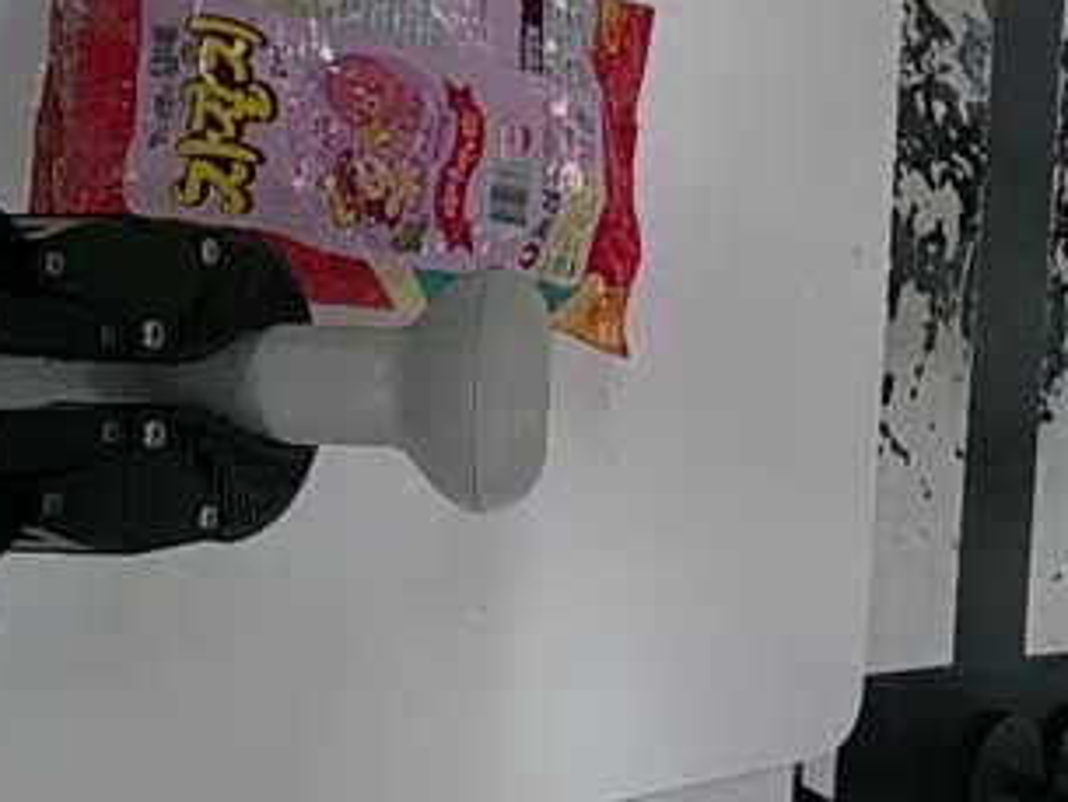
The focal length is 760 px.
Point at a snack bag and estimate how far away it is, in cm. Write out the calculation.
Position in the image: (372, 110)
Endpoints: (51, 76), (633, 166)
Apparent size = √((633 − 51)² + (166 − 76)²) = 589 px
Physical size ≈ 23.1 cm
Depth = focal length × physical size / apparent size = 760 × 23.1 / 589 = 29.8 cm
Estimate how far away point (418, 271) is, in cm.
29.2
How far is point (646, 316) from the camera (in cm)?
40.5
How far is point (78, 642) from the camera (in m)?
0.274
